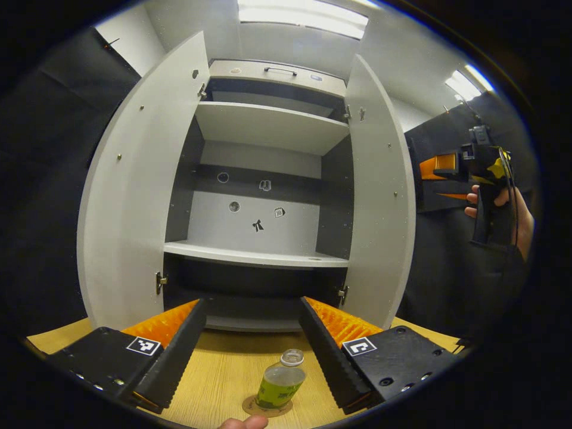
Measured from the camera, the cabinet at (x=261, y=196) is 0.665 m away.
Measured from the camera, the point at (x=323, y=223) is 0.672 m away.
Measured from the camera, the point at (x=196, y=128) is 0.496 m away.
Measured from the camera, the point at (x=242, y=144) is 0.656 m away.
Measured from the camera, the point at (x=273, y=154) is 0.682 m away.
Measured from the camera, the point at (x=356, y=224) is 0.448 m away.
